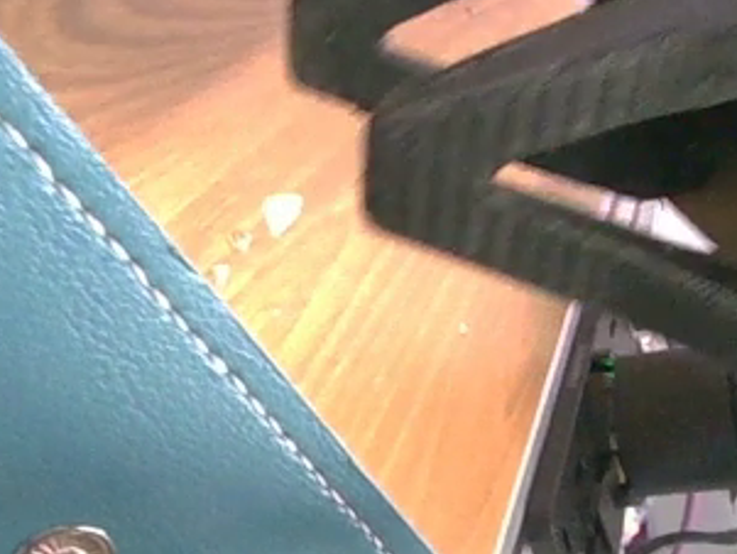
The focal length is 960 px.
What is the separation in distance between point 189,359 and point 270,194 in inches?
5.96

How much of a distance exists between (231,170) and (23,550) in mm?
144

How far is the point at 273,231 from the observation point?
229 millimetres

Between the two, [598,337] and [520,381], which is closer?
[520,381]

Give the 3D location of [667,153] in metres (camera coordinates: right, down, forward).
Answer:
(0.049, -0.020, 0.158)

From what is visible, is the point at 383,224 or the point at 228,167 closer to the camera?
the point at 383,224

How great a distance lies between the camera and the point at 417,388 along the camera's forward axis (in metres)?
0.28

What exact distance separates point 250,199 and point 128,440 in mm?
144

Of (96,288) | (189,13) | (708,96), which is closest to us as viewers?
(96,288)

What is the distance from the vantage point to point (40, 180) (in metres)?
0.07

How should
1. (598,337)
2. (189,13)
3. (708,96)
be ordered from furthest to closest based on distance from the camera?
(598,337) → (189,13) → (708,96)

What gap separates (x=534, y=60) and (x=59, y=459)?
6.3 centimetres

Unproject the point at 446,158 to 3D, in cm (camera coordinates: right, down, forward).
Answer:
(0.9, -1.3, 10.6)

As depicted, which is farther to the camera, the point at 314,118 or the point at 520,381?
the point at 520,381

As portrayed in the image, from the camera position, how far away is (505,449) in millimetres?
336

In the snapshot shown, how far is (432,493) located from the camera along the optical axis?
0.28 meters

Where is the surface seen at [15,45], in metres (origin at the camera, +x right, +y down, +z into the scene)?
(-0.060, -0.039, 0.167)

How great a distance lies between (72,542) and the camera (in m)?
0.08

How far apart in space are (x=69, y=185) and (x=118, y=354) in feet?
0.05

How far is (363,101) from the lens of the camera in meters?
0.15

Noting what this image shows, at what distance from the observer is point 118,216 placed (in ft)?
0.24

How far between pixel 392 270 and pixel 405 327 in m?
0.02

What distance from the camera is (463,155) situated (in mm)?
106
